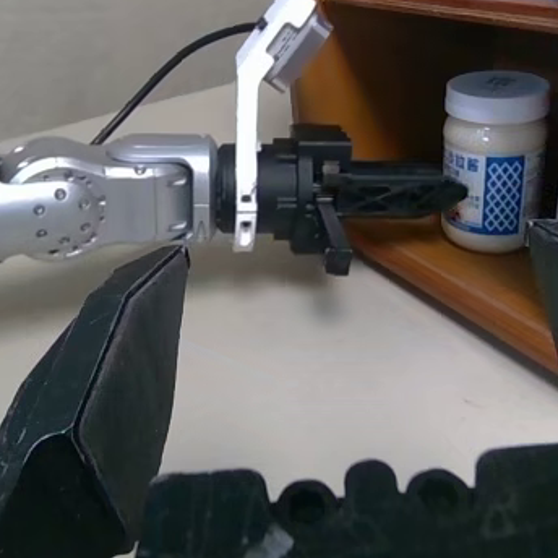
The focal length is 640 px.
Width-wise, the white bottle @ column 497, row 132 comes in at 50 mm.
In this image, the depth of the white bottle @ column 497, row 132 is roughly 311 mm.
